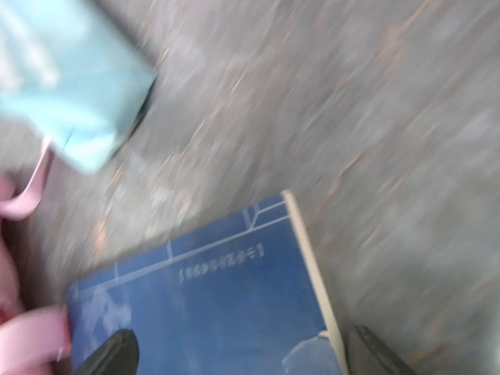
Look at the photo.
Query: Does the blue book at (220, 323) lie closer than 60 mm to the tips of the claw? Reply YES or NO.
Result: YES
